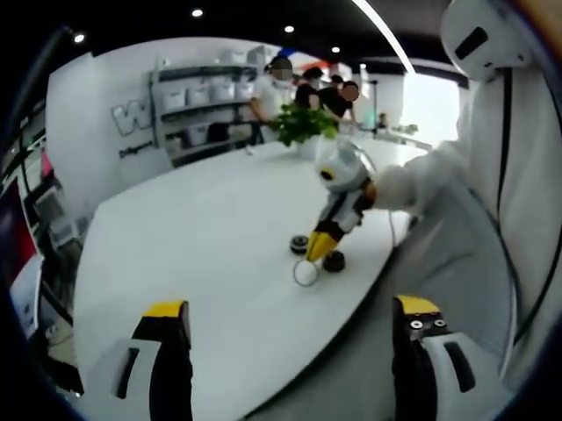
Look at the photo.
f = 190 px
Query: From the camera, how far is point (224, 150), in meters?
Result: Depth: 2.590 m.
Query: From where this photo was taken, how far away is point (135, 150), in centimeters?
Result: Maybe 176.6 cm.
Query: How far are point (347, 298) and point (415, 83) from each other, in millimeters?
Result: About 5513 mm, straight-line.
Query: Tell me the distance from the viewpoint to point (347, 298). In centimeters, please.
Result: I'd estimate 26.0 cm.
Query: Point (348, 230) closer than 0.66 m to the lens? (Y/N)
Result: Y
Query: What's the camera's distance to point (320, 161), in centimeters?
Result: The camera is 28.6 cm from point (320, 161).
